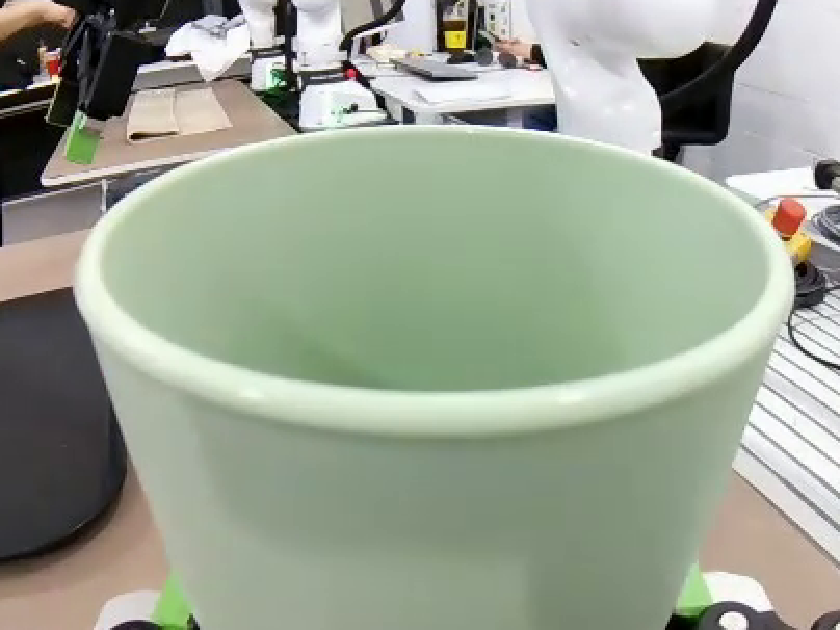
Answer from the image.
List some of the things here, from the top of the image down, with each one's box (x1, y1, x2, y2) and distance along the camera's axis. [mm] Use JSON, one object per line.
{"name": "white cloth", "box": [166, 15, 252, 81], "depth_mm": 3533}
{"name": "black chair", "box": [640, 42, 734, 162], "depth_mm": 2664}
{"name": "laptop", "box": [393, 58, 478, 81], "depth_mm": 2190}

